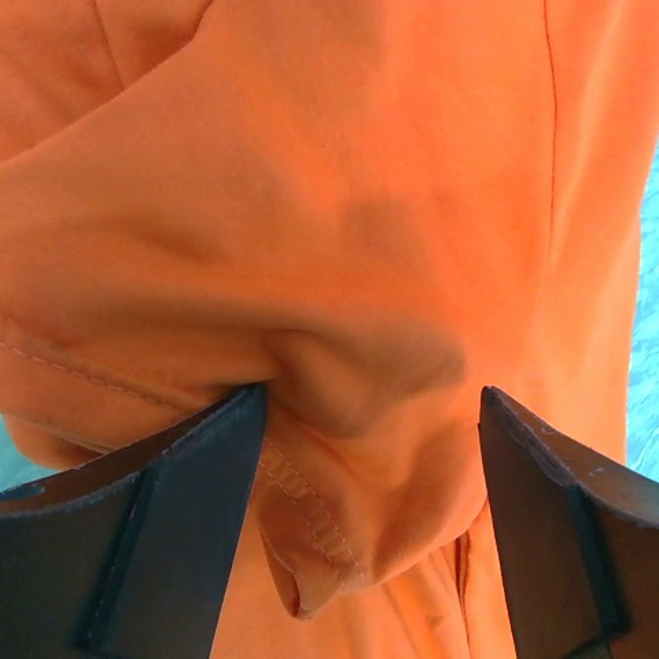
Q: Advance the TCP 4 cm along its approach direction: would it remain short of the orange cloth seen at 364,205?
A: No.
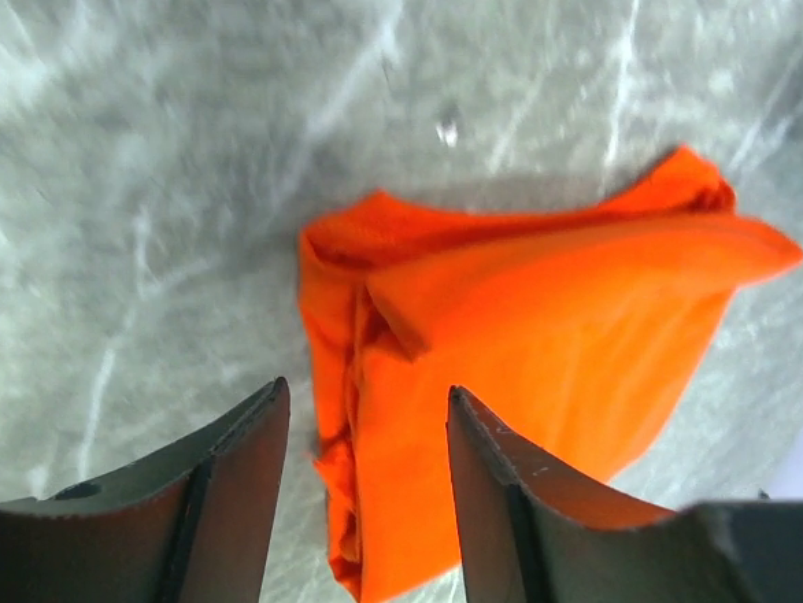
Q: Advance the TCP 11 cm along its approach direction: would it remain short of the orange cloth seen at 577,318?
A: No.
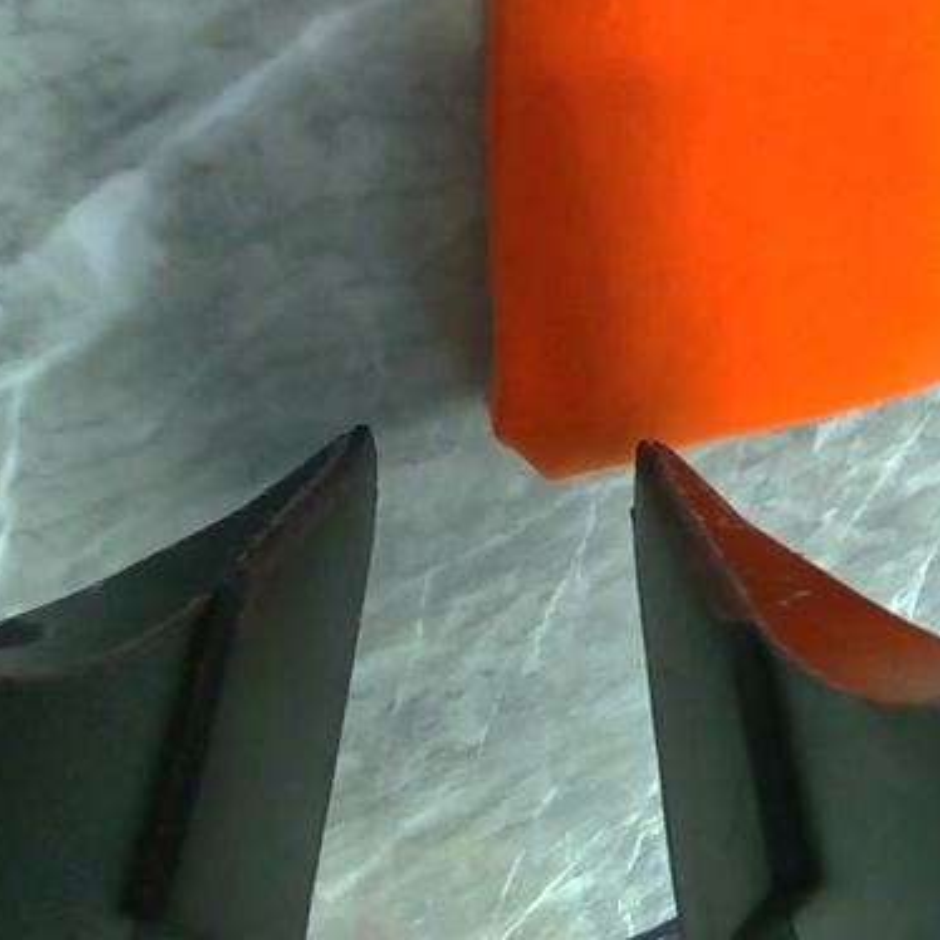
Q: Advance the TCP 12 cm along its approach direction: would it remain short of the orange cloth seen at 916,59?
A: No.
